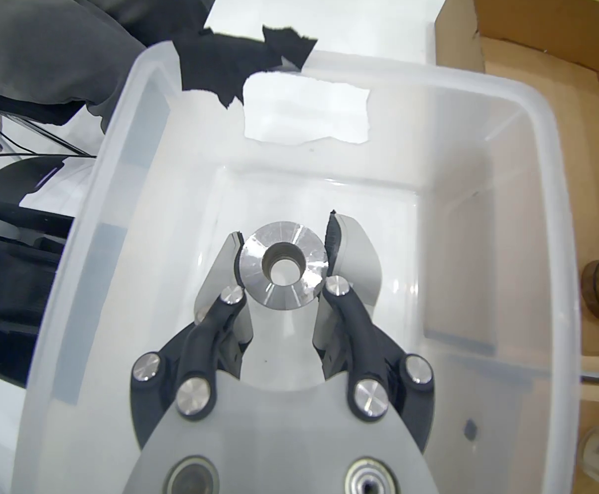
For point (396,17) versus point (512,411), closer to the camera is point (512,411).
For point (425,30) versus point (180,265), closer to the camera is point (180,265).
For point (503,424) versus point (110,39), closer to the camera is point (503,424).
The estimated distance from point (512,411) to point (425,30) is thirty-four centimetres.
